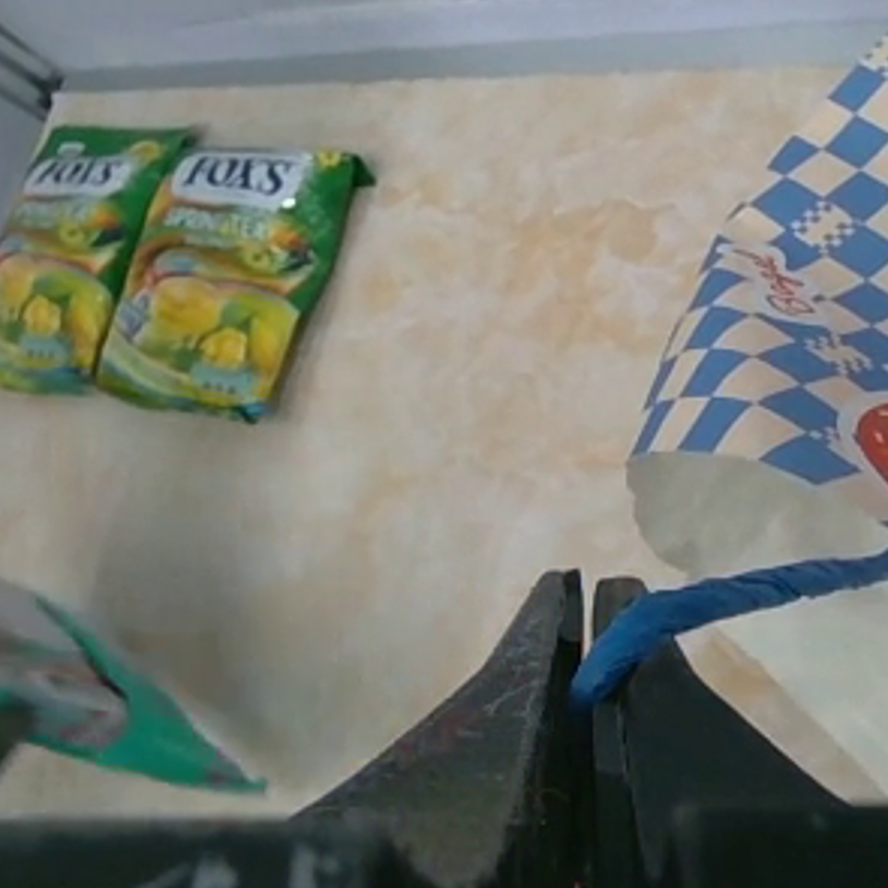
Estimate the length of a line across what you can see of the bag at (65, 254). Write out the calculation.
Actual span ~ 16.2 cm
Edges: (10, 386), (117, 130)
Apparent span = sqrt((117 - 10)**2 + (386 - 130)**2) = 277 px
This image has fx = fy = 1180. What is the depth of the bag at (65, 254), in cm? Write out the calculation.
Distance = focal length * actual span / apparent span = 1180 * 16.2 / 277 = 69.0 cm
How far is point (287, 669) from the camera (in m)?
0.53
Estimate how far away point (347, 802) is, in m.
0.08
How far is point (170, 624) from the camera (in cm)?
57.1
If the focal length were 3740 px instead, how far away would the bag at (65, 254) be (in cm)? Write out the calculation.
Distance = focal length * actual span / apparent span = 3740 * 16.2 / 277 = 218.7 cm
